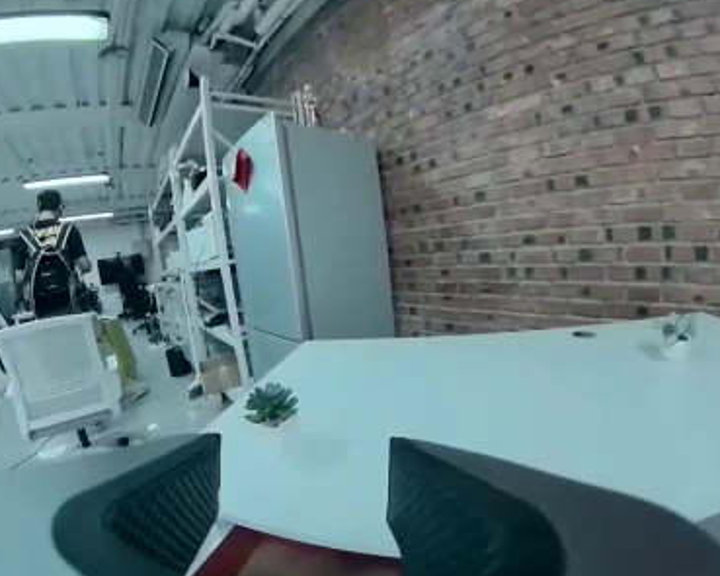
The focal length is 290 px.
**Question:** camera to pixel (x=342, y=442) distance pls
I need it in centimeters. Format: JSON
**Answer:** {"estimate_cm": 35.0}

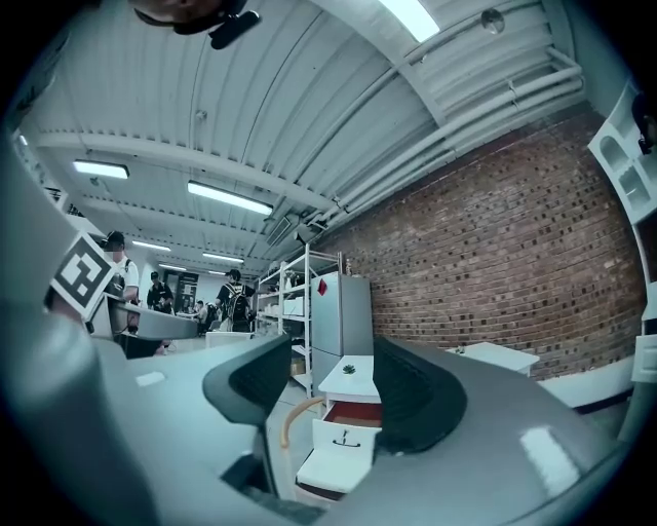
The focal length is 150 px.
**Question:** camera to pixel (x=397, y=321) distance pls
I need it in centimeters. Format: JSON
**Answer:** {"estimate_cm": 149.4}

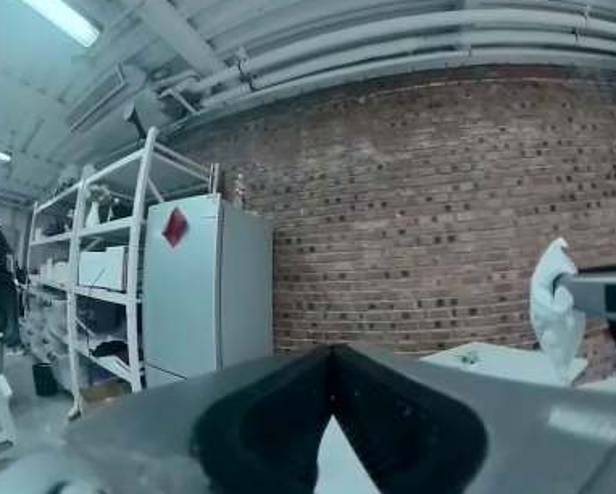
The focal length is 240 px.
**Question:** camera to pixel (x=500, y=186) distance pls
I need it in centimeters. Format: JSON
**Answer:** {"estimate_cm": 108.0}

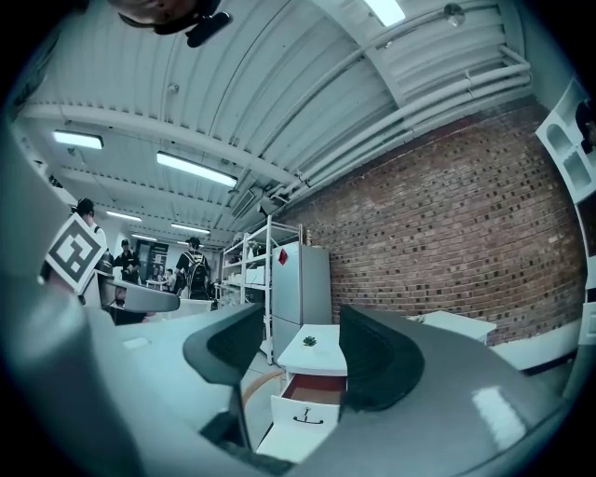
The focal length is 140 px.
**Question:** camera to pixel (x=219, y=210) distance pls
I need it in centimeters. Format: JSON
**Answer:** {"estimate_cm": 324.6}

